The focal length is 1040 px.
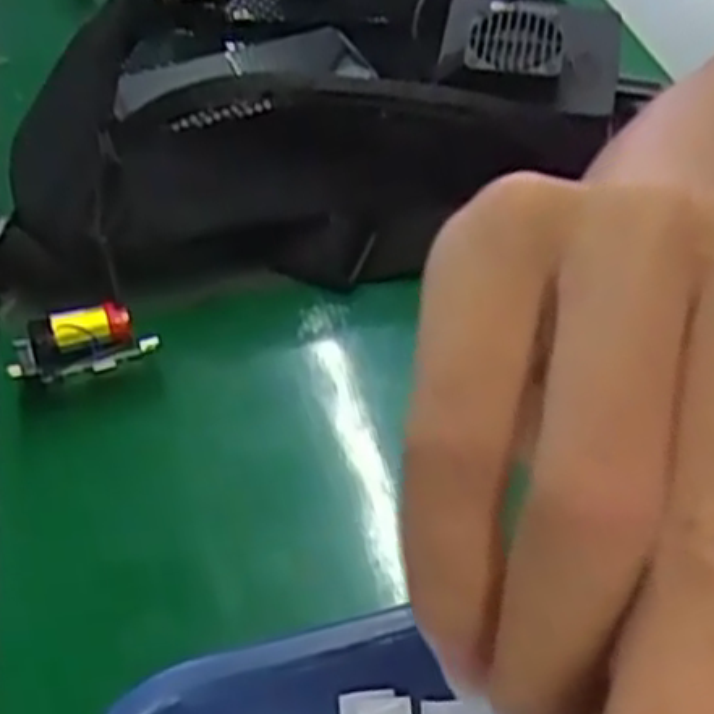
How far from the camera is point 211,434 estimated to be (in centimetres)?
38.1

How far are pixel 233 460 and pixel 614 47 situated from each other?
0.248 metres

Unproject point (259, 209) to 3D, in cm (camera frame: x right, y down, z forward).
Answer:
(-4.0, -6.1, 43.8)

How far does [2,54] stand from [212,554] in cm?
35.8

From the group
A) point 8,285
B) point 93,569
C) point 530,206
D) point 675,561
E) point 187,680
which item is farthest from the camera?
point 8,285

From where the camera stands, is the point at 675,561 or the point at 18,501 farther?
the point at 18,501

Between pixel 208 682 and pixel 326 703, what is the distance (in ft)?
0.109

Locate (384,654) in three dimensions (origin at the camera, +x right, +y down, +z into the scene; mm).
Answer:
(8, 83, 283)

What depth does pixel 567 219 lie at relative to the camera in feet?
0.492

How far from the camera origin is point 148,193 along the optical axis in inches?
16.74

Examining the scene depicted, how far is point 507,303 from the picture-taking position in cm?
14.7

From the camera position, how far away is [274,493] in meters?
0.360

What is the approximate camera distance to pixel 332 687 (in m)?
0.282

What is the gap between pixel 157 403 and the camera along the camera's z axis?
1.289 ft

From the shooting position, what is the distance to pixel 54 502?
36.9cm

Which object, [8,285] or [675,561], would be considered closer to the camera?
[675,561]

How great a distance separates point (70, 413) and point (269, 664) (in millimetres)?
155

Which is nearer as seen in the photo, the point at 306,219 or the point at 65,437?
the point at 65,437

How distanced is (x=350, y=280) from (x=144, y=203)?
88mm

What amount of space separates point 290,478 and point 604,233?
0.231 metres

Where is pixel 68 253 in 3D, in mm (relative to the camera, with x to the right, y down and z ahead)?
(-113, -40, 413)

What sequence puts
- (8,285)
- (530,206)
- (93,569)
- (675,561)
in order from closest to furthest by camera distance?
1. (675,561)
2. (530,206)
3. (93,569)
4. (8,285)

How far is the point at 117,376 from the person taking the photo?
395 millimetres
